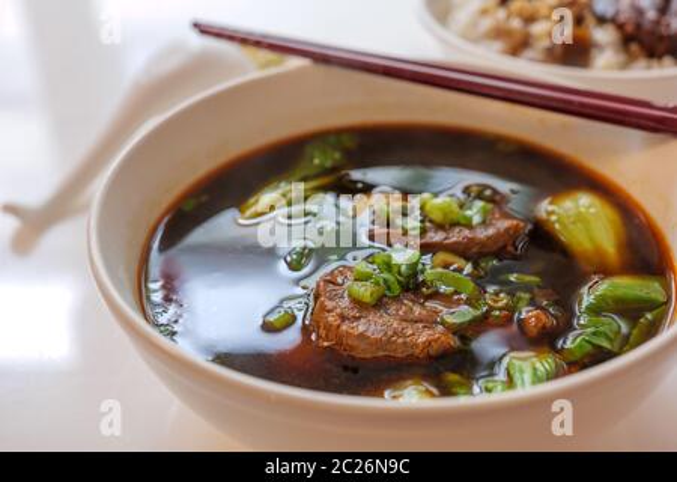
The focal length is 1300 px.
[request] How much length does the chopped green onion at pixel <450, 282> have? Report lengths in inches.
[reply] 0.6 in.
[request] how long the braised beef chunk at pixel <467, 237> in real life
A. 0.3 in
B. 0.5 in
C. 1.8 in
D. 0.9 in
[reply] C
[request] What's the distance to the green leafy vegetable at pixel <303, 172> from the camera position?
A. 16.6 in
B. 11.4 in
C. 7.9 in
D. 5.4 in
[reply] A
